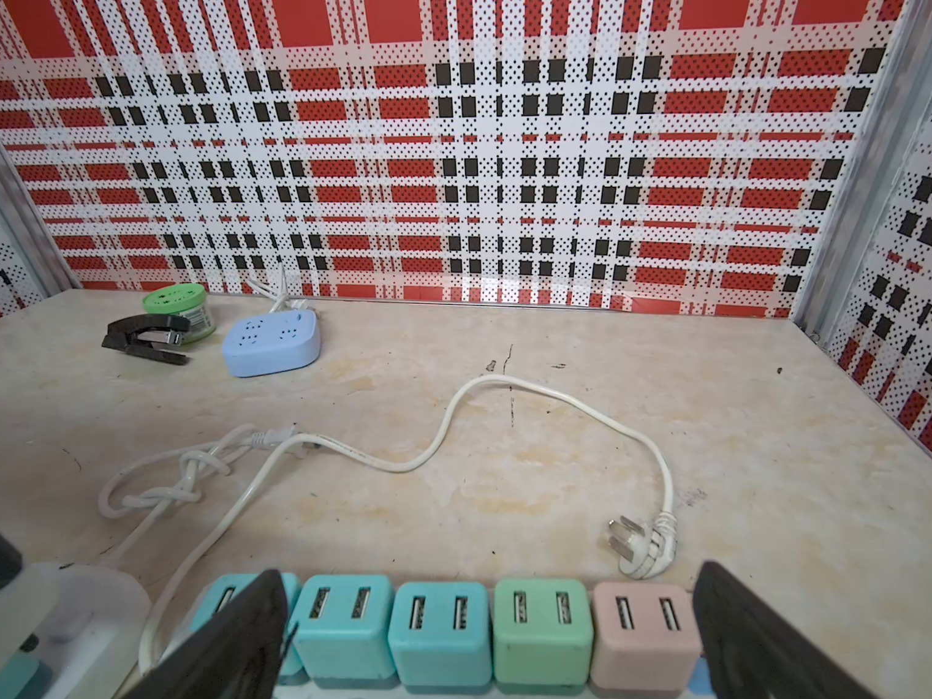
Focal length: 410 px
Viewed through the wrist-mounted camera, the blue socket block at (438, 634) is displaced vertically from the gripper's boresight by three inches down.
